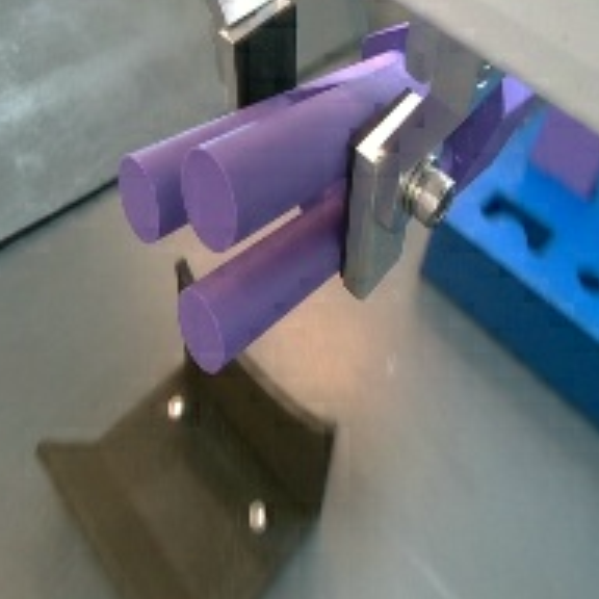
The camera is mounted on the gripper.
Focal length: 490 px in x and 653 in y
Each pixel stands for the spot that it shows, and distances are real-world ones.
> Please determine how far apart the point at <101, 166> and the point at <141, 29> are.
11.1 cm
> Check if the point at <591, 428> is closer to camera than the point at <38, 51>. Return a boolean.
True
> How long would a straight line from the point at <394, 138> to the point at <597, 460> be?
30.1 cm
> Checking: how far is the point at <101, 166> from my camera right now?
42.4 cm
> Is the point at <394, 138> less than 18 cm from the camera? Return a boolean.
True
> Please tell me whether the point at <57, 503> or the point at <141, 29> is farther from the camera.
The point at <141, 29>
> What's the distance from my viewpoint to the point at <597, 460>?
32.6 cm
